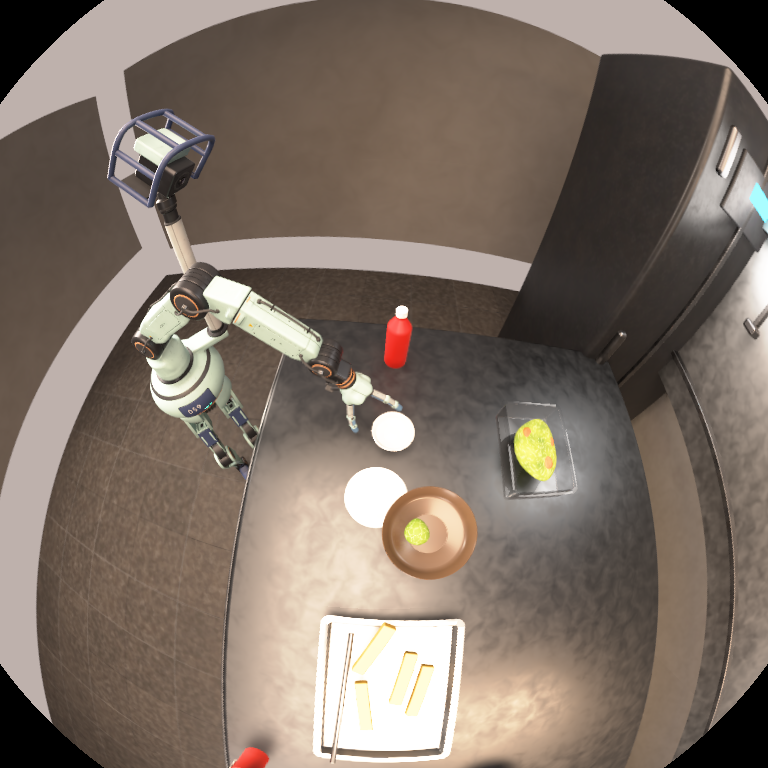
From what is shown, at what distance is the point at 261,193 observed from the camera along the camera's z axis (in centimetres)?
270.4

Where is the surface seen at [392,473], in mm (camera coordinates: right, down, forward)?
(25, 262, 810)

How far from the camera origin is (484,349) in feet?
3.67

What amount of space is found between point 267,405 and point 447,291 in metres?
2.31

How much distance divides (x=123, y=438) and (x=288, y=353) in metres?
2.18

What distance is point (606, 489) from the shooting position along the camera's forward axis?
0.79m

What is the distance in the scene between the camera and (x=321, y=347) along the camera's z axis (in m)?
0.65

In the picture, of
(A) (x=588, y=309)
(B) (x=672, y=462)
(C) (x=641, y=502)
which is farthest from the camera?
(B) (x=672, y=462)

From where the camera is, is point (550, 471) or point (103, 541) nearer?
point (550, 471)

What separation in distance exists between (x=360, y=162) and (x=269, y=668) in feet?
12.22

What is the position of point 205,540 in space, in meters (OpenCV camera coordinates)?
(-1.093, 0.958, 1.333)

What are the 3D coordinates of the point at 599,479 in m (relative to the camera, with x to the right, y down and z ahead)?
(0.801, 0.355, 0.813)

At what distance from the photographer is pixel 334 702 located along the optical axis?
0.41 metres

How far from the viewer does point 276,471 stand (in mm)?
793

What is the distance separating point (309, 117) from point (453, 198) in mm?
1840

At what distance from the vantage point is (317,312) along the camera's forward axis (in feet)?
8.00

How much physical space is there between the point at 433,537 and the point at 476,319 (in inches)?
86.65

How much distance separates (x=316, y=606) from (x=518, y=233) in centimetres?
389.3

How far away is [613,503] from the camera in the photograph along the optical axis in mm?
757

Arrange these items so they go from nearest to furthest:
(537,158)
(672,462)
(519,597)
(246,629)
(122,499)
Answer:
(246,629) → (519,597) → (672,462) → (122,499) → (537,158)

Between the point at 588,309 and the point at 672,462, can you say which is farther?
the point at 672,462

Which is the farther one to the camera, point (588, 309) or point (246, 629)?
point (588, 309)

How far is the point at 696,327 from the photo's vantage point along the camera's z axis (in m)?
0.83
